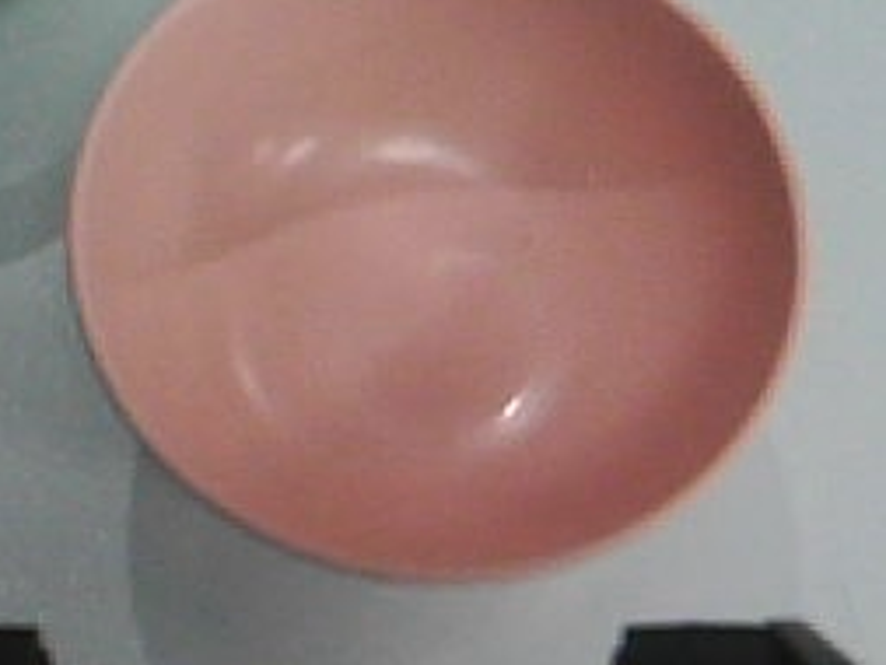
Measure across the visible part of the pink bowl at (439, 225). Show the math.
Actual size ≈ 13.1 cm
Edges: (195, 484), (676, 4)
Size in the image = sqrt((676 - 195)^2 + (484 - 4)^2) = 680 px
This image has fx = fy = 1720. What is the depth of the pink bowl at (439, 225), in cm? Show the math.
Distance = focal length * actual size / size in the image = 1720 * 13.1 / 680 = 33.1 cm
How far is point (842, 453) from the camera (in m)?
0.362
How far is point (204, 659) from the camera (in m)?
0.345
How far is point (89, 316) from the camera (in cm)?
30.2
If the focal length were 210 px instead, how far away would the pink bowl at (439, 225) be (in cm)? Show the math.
Distance = focal length * actual size / size in the image = 210 * 13.1 / 680 = 4.0 cm
